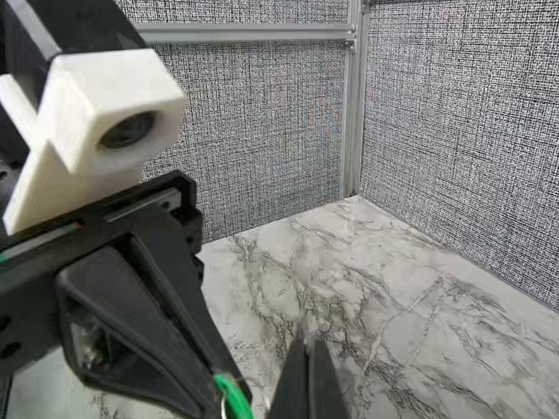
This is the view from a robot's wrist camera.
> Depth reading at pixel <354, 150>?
Approx. 0.895 m.
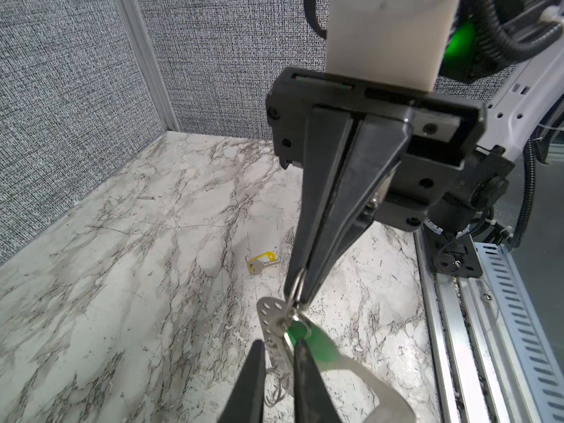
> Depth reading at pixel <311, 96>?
Approx. 0.116 m.
